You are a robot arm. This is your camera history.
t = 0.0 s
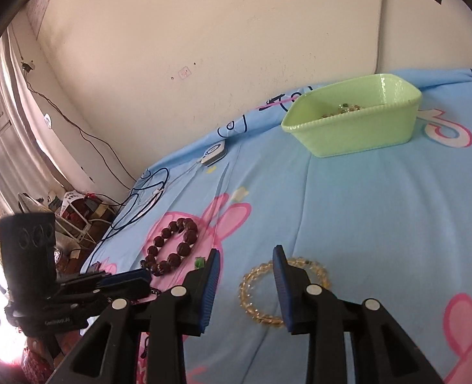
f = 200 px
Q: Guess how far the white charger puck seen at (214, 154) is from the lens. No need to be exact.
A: Approx. 427 millimeters.
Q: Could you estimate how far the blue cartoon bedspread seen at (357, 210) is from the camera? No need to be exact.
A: Approx. 141 millimeters.
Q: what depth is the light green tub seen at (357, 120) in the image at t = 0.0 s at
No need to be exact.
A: Approx. 158 millimeters.
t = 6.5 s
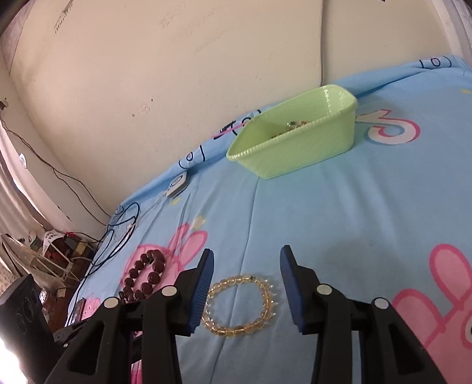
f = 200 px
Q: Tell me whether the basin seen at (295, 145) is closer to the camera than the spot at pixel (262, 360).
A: No.
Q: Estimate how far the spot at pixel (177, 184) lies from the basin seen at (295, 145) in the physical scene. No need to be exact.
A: Approx. 319 millimeters.
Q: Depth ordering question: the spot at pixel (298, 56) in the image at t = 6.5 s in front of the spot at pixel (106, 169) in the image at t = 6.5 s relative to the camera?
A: Yes.
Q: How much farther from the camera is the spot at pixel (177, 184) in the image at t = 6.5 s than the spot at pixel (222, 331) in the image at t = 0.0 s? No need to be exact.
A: 325 millimeters.
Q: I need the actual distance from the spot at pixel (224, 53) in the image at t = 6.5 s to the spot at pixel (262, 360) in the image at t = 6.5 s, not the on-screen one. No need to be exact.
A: Approx. 449 millimeters.
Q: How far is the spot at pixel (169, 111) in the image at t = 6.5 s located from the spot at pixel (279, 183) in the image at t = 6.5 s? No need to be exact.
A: Approx. 337 millimeters.
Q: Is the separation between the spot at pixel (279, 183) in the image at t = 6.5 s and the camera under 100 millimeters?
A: No.
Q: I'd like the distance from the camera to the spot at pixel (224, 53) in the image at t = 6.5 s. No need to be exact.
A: Approx. 323 millimeters.
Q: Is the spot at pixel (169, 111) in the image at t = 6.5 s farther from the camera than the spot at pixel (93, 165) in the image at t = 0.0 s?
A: No.
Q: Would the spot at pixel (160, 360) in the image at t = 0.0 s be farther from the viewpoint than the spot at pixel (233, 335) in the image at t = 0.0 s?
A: No.
